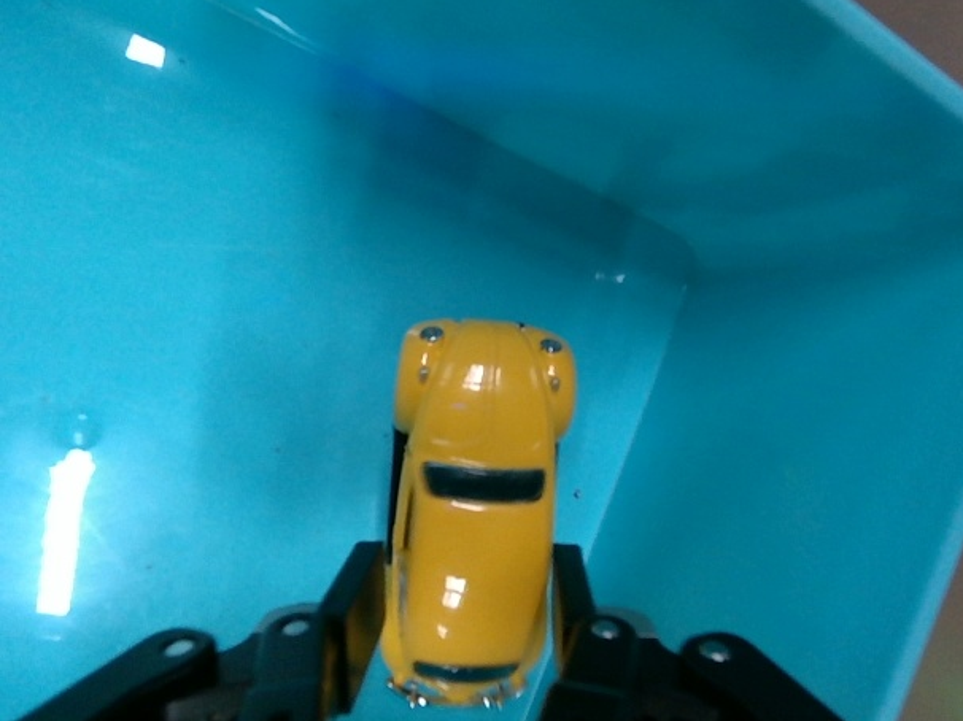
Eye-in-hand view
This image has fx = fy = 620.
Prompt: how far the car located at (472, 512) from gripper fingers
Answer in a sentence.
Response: Measured at the fingertips, my distance to the car located at (472, 512) is 0.031 m.

